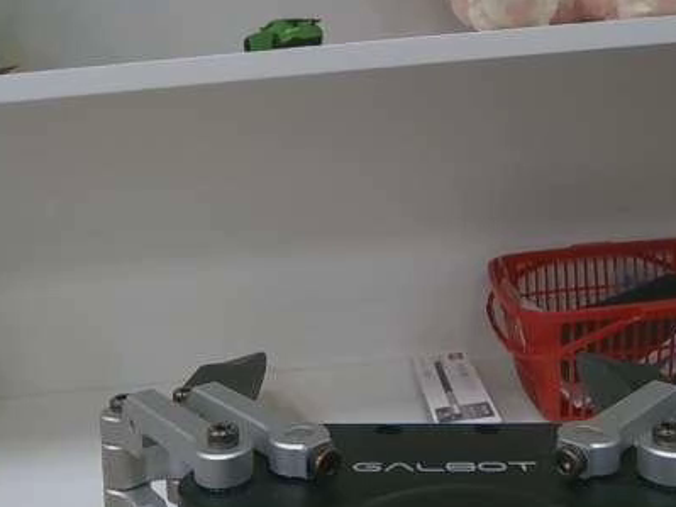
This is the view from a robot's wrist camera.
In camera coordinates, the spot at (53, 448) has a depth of 669 millimeters.
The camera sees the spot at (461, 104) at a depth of 673 millimeters.
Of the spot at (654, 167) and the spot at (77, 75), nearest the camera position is the spot at (77, 75).
